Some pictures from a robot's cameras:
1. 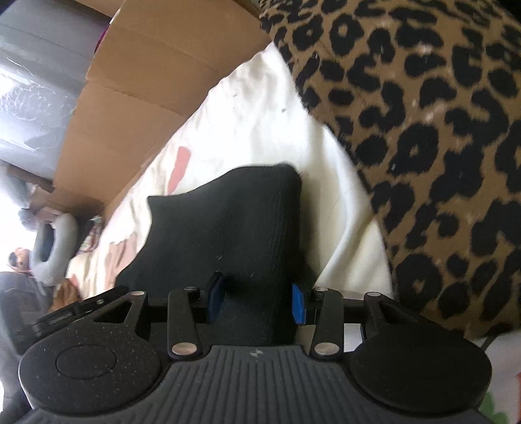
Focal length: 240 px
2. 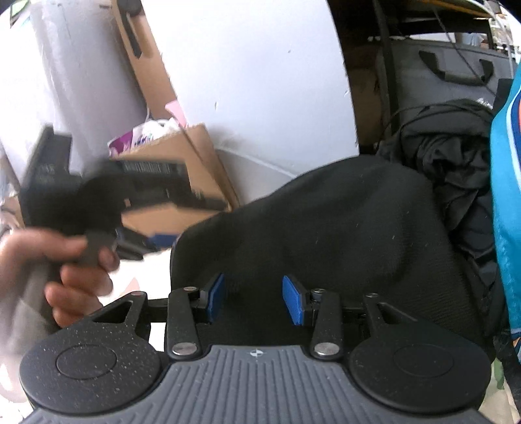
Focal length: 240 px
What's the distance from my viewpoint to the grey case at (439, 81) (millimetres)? 336 mm
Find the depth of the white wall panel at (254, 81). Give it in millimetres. 290 mm
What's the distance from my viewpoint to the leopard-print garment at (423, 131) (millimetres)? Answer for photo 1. 87 mm
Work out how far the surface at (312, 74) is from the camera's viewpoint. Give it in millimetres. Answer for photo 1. 114 mm
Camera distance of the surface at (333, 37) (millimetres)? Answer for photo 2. 238 mm
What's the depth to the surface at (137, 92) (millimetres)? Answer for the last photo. 582 mm
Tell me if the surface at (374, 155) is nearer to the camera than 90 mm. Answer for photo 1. no
